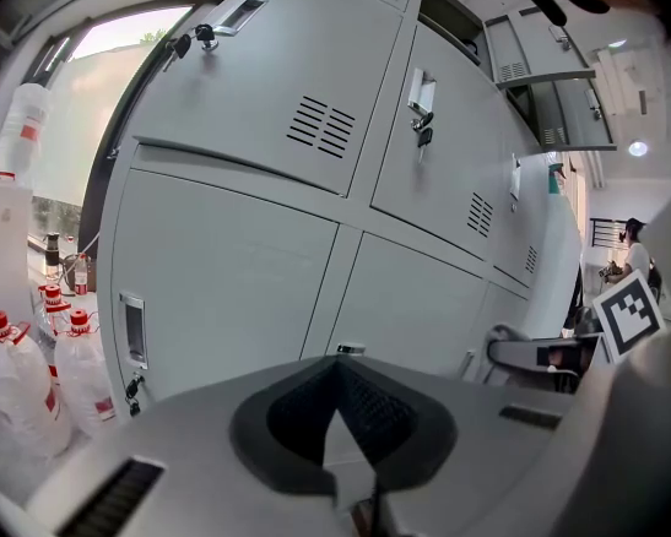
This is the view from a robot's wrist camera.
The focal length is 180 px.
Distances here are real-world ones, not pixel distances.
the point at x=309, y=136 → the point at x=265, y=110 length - 5.7 cm.
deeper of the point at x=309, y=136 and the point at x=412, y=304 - The point at x=412, y=304.
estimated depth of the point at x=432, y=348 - 28.5 cm.
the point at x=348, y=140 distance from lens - 19.0 cm.
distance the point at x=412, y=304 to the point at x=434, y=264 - 6.8 cm.
